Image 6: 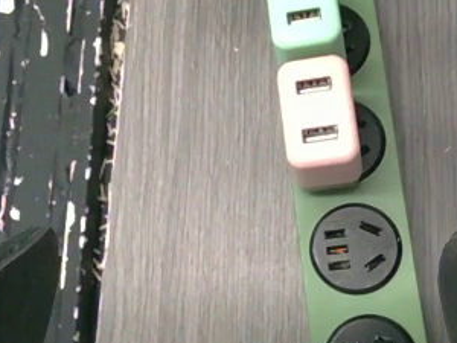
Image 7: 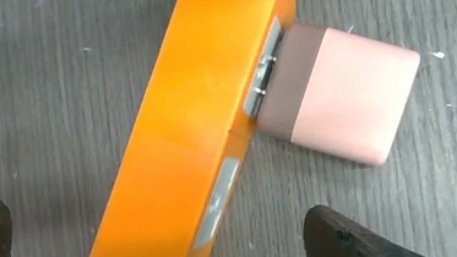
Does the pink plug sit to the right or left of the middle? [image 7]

Right.

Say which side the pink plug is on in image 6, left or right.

Right.

